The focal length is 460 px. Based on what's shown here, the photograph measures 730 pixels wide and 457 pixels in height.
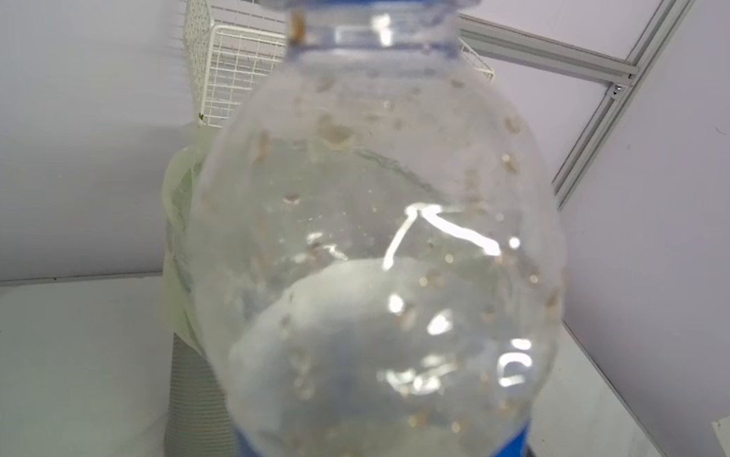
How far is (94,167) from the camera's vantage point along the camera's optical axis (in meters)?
0.54

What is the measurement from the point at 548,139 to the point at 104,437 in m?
0.74

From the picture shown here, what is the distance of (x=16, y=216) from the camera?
1.780ft

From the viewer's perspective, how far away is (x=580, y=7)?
631 mm

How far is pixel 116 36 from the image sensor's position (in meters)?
0.45

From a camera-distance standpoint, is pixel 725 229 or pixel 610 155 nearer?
pixel 725 229

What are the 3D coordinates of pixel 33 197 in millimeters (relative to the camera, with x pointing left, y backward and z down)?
(364, -534, -35)

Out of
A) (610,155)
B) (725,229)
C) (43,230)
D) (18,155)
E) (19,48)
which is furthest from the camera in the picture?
(610,155)

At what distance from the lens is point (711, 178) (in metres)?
0.67

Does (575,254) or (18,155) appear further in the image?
(575,254)

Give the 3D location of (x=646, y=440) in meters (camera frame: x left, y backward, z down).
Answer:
(-0.420, -0.707, 0.290)

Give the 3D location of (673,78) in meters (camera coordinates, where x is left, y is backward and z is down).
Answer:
(-0.496, -0.704, -0.226)

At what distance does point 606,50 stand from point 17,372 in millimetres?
865

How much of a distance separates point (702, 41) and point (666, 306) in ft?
1.29

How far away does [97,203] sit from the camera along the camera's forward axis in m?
0.57

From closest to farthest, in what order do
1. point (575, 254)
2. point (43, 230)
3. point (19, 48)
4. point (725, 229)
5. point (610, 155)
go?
point (19, 48), point (43, 230), point (725, 229), point (610, 155), point (575, 254)

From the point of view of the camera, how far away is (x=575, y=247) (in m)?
0.89

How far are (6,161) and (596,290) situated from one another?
2.919ft

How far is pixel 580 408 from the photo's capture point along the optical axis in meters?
0.71

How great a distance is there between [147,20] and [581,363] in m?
0.77

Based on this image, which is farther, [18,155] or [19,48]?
[18,155]

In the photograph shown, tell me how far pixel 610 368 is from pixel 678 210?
0.29 meters

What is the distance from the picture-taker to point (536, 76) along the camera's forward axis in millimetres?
688
